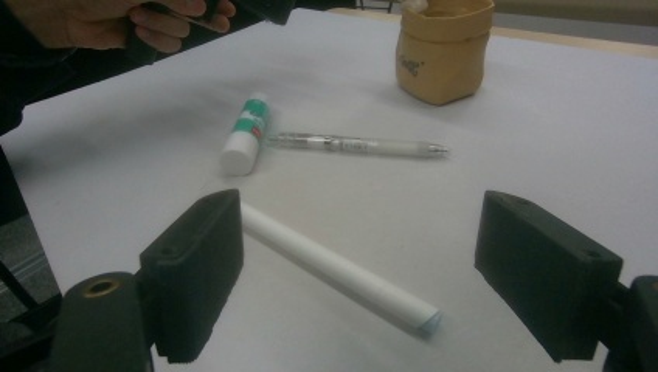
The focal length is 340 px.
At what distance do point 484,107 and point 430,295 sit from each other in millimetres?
200

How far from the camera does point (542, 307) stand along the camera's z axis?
2.95 inches

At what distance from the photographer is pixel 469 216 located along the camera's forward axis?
0.209 meters

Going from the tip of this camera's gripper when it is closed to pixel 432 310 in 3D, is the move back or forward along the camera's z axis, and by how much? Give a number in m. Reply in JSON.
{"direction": "forward", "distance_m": 0.040}

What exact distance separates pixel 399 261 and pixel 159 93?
36.3cm

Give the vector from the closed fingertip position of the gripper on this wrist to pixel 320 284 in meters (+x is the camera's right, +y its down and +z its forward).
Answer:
(-0.013, 0.047, 0.072)

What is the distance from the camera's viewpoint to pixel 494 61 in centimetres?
37.1

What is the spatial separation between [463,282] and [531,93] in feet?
0.736

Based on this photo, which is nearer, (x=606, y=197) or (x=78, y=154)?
(x=606, y=197)

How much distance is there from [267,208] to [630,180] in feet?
0.781

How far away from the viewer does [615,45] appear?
413 millimetres

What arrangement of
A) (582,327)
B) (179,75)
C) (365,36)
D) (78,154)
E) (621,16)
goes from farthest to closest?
(621,16)
(365,36)
(179,75)
(78,154)
(582,327)

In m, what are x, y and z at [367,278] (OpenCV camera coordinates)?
(0.020, 0.047, 0.173)

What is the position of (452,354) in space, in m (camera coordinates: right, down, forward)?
(0.055, 0.075, 0.150)

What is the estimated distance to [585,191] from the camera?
21.3 centimetres

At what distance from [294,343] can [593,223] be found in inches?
7.12

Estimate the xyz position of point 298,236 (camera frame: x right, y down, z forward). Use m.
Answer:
(-0.018, 0.030, 0.202)

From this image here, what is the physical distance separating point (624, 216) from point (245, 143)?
0.251 meters

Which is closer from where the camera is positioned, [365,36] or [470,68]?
[470,68]

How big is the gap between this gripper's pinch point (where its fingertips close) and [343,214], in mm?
111

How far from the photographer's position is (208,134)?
32.3 centimetres

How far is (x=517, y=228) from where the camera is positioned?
8.2cm

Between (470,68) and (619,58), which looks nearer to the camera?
(470,68)

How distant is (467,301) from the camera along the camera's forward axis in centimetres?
16.7

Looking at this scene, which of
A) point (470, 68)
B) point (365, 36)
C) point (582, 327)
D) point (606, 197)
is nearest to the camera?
point (582, 327)

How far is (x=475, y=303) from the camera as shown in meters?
0.167

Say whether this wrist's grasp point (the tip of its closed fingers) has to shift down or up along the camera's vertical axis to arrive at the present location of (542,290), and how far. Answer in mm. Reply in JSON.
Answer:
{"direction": "down", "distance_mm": 17}
